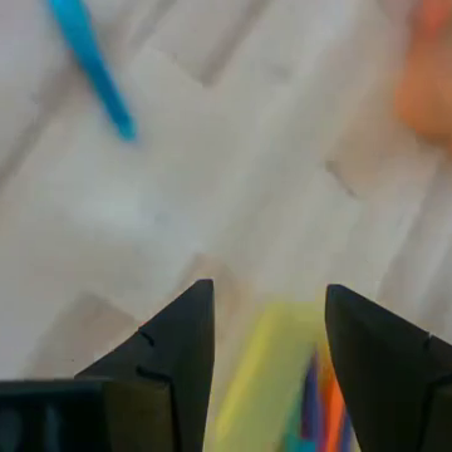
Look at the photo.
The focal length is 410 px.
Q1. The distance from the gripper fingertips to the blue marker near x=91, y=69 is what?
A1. roughly 6.2 inches

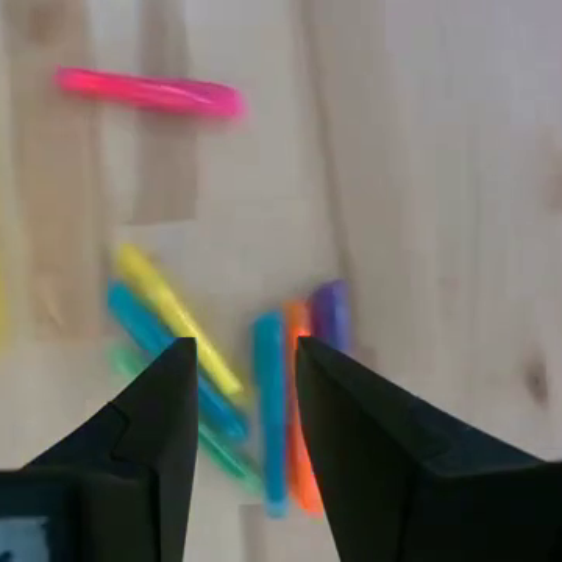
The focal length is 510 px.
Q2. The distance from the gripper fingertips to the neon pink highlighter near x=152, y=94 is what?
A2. roughly 6.0 inches

